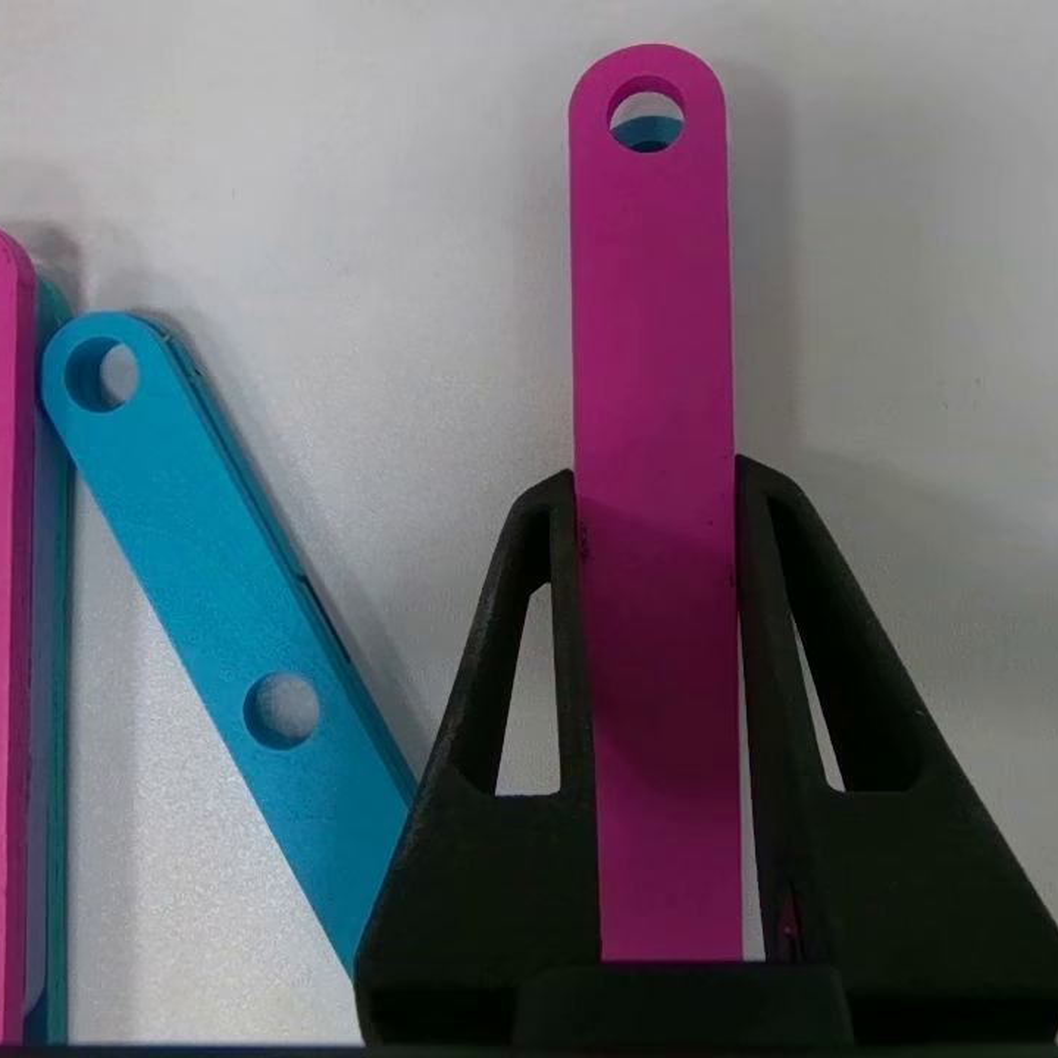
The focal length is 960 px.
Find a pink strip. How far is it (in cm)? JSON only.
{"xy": [653, 343], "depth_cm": 11.6}
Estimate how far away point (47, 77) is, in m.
0.137
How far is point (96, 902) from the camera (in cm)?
13.1
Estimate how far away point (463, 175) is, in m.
0.133
